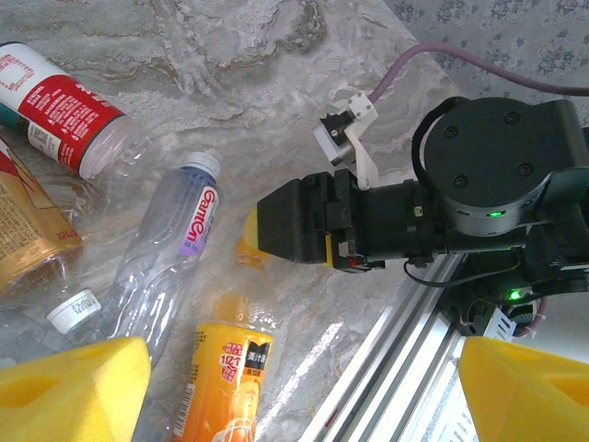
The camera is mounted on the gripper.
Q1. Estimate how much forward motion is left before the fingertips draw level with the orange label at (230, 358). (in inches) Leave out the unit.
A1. 4.9

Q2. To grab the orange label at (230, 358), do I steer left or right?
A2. left

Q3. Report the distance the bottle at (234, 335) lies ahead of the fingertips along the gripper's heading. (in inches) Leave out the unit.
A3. 5.3

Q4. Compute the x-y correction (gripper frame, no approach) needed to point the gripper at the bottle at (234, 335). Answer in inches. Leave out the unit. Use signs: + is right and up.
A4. (-2.0, -4.7)

